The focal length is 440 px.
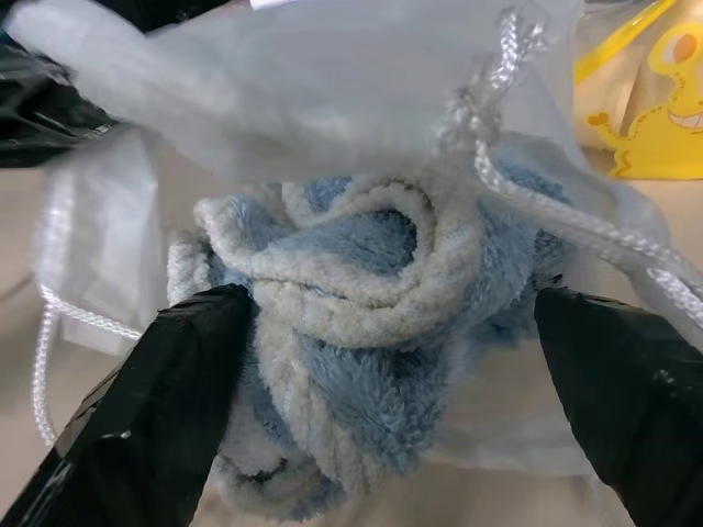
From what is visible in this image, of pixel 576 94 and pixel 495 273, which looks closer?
pixel 495 273

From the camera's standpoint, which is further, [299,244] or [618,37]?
[618,37]

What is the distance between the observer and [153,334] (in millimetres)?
71

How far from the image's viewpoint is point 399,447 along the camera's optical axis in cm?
7.4

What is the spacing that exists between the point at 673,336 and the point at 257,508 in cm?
8.0

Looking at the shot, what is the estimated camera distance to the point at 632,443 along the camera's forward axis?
6.6 cm

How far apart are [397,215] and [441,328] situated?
0.022 m

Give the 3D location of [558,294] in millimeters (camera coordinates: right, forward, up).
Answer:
(41, 84, -6)

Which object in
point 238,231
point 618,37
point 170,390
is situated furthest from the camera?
point 618,37

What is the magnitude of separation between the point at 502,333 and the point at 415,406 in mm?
31

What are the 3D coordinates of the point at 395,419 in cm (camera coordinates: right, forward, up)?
(0.8, 7.4, -2.7)

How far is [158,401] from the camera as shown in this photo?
0.060m

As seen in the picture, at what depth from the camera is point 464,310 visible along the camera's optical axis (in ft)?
0.251

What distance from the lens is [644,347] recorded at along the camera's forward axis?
0.218ft

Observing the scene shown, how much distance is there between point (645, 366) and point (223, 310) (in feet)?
0.227

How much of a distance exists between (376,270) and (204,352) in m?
0.031

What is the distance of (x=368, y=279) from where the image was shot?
2.86 inches

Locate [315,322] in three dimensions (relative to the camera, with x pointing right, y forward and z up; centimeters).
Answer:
(-0.5, 7.4, -1.0)

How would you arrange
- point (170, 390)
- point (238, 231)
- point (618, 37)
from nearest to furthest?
point (170, 390), point (238, 231), point (618, 37)

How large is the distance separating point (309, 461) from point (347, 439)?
11 mm

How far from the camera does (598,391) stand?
7.4cm

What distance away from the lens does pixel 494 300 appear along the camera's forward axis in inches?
3.12

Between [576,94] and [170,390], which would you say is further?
[576,94]
